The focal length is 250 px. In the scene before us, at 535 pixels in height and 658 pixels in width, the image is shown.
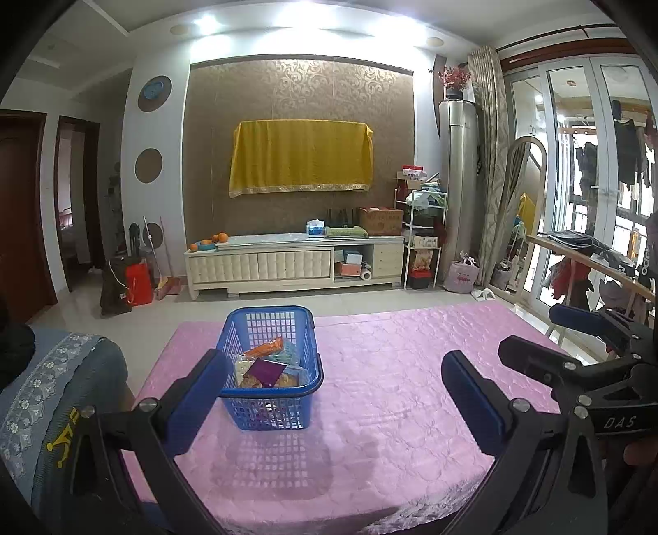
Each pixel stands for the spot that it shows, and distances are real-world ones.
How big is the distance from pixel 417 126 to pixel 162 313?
2.564 m

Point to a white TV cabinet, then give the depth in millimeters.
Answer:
(296, 259), 1775 millimeters

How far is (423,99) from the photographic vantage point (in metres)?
1.800

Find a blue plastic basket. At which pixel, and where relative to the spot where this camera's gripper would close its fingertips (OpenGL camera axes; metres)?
(269, 405), offset (-0.090, -0.154, -0.193)

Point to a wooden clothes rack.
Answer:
(592, 264)

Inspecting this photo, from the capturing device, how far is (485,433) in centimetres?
6.4

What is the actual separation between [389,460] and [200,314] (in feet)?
5.070

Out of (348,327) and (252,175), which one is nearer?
(348,327)

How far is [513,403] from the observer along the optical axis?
0.062 meters

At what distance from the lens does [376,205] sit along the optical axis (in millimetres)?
2083

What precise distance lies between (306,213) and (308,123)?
731mm

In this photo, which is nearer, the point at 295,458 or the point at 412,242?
the point at 295,458

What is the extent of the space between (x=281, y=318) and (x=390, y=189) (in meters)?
1.834

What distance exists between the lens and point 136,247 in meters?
1.609

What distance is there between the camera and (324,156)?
1.800 metres

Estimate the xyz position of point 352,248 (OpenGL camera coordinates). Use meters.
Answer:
(0.149, 0.202, -1.918)

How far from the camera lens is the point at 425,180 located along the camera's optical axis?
6.303ft

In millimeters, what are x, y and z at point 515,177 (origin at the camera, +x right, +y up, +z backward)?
(1656, 886, -1712)

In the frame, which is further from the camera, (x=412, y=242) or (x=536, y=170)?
(x=536, y=170)

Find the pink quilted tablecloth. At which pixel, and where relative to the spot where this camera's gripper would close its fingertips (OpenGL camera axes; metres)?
[391,391], offset (0.120, -0.201, -0.336)

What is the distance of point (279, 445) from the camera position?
33.5 centimetres
